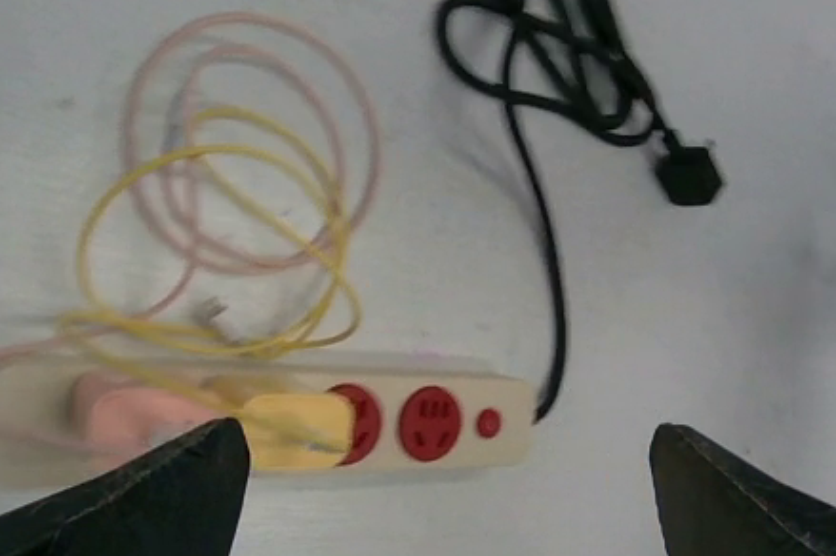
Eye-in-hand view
If x were measured rightward from the left edge, which of the black plug located at (688,176) and the image centre would have the higher x, the object or the centre?
the object
Would turning the camera right reduce the error in centring the black plug located at (688,176)?
yes
If the two objects were actually the same size, which would look smaller in the image, the black plug located at (688,176) or the yellow plug located at (299,433)?
the black plug
In the horizontal range covered by the yellow plug located at (299,433) and the power strip, is the yellow plug located at (299,433) at the right or left end?
left
If the screen darkens row by row starting at the bottom, which of the power strip or the black plug located at (688,176) goes dark first?
the power strip
Were the power strip swapped with the yellow plug located at (299,433), would the power strip move toward the left side of the frame?
yes
